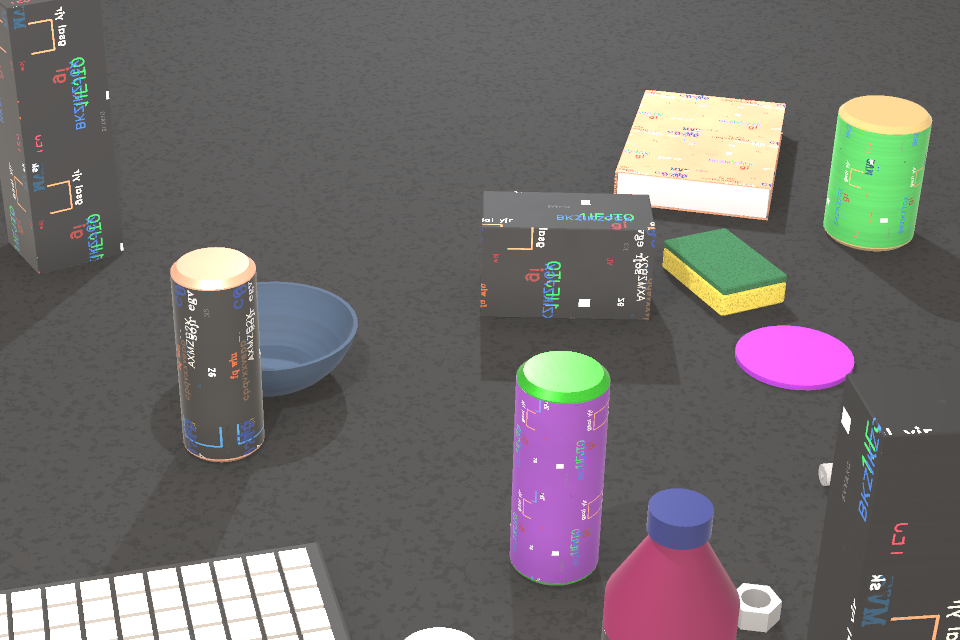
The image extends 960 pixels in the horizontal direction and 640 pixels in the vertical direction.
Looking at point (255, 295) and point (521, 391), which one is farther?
point (255, 295)

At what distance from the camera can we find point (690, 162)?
4.768 feet

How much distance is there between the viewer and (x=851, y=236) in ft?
4.511

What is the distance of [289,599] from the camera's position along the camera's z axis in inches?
37.52

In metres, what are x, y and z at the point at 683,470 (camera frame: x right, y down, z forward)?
(0.133, 0.098, 1.098)

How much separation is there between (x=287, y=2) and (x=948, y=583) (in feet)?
4.163

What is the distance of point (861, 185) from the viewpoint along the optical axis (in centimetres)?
135.1

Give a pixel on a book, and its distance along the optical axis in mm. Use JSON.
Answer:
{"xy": [703, 154], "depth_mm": 1469}

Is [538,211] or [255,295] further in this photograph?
[538,211]

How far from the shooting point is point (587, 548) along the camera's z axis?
0.981 m

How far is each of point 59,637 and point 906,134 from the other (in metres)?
0.766

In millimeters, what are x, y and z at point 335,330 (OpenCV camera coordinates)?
(-103, 7, 1203)

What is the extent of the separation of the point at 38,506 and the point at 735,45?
1012 millimetres

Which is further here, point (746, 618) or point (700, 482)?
point (700, 482)

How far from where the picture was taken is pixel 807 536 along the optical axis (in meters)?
1.038

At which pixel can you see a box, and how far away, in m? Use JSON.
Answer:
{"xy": [566, 255], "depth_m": 1.243}

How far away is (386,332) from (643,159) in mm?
332

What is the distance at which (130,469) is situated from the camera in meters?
1.086

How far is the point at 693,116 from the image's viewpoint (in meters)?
1.543
